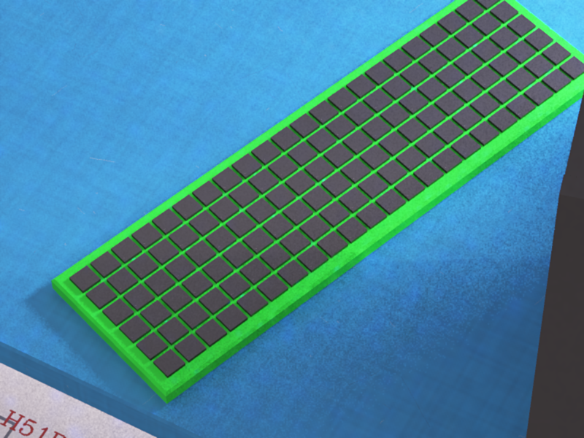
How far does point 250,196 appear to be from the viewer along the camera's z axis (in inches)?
64.50

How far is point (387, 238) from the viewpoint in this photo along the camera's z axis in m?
1.629

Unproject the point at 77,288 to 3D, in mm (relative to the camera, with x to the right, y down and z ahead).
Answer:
(-153, 50, 1597)

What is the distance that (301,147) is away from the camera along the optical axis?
1665mm

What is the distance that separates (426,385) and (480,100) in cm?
24.6

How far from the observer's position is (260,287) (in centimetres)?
159.1

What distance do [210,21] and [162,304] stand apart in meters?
0.278

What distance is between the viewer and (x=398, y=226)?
5.343 ft

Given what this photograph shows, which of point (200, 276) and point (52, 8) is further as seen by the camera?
point (52, 8)

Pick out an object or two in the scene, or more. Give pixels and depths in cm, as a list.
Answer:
- keyboard [321, 190]: 164.1 cm

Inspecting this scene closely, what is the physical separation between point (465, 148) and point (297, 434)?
0.266 metres

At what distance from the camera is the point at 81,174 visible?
167.4cm

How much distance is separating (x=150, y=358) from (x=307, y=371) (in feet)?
0.362

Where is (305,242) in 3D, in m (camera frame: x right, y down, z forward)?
(0.010, 0.017, 1.613)

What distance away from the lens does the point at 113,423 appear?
239.8 centimetres

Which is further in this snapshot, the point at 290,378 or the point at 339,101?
the point at 339,101

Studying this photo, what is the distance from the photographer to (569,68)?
1.705 meters
